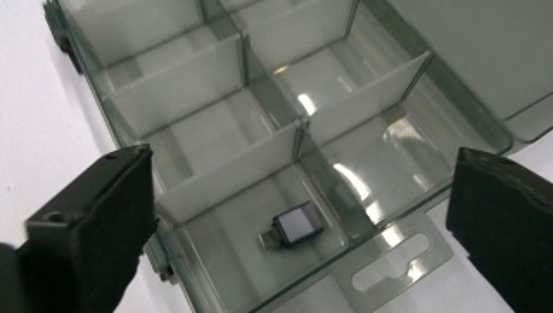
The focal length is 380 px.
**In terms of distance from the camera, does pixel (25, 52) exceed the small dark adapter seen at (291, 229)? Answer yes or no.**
Yes

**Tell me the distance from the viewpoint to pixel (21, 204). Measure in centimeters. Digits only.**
17.2

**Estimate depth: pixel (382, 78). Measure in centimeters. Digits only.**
15.1

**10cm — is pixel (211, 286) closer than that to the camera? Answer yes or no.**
No

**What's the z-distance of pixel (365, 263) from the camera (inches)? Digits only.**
5.2

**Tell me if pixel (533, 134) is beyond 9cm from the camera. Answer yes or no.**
Yes

